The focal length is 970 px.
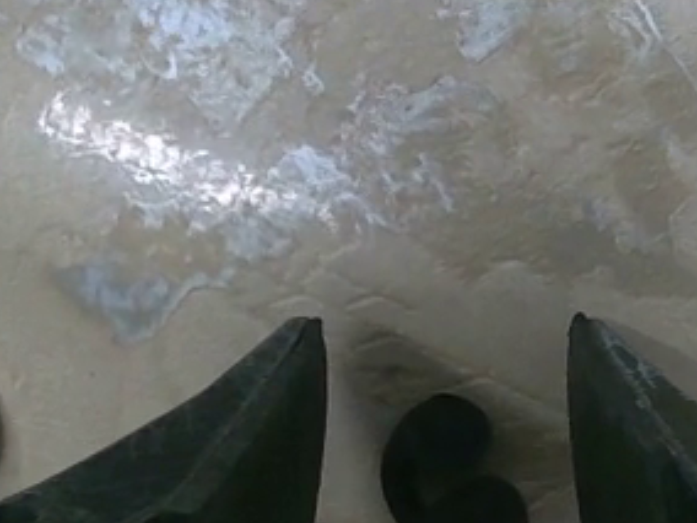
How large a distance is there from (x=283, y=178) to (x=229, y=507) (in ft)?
0.258

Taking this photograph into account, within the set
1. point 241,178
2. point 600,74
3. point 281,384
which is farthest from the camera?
point 241,178

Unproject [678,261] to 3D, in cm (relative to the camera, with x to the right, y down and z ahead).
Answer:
(5.0, 0.0, 14.3)

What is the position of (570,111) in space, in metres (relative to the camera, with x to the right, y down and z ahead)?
(0.034, -0.023, 0.144)

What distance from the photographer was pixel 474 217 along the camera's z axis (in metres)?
0.151

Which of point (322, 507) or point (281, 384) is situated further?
point (322, 507)

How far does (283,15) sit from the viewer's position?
0.155m

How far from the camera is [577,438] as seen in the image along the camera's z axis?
0.140 meters

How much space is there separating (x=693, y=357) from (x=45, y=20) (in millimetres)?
120

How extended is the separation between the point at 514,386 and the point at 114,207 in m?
0.074

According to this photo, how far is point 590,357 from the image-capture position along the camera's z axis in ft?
0.423

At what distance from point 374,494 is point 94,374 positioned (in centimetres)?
5.4

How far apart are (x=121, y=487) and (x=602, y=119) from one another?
91mm

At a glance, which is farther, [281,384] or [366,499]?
[366,499]

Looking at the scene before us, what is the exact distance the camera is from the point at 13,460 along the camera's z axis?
0.185 m

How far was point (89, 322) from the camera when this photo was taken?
0.576ft

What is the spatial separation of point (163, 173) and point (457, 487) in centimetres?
7.1

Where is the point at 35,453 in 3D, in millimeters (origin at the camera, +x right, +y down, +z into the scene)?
(-56, 35, 184)

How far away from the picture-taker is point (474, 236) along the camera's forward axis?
0.152 m

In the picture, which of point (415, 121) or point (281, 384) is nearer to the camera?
point (281, 384)

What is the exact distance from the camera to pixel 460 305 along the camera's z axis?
0.154 meters

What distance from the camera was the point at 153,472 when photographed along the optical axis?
0.292ft

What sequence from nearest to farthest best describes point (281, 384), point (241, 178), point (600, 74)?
point (281, 384)
point (600, 74)
point (241, 178)
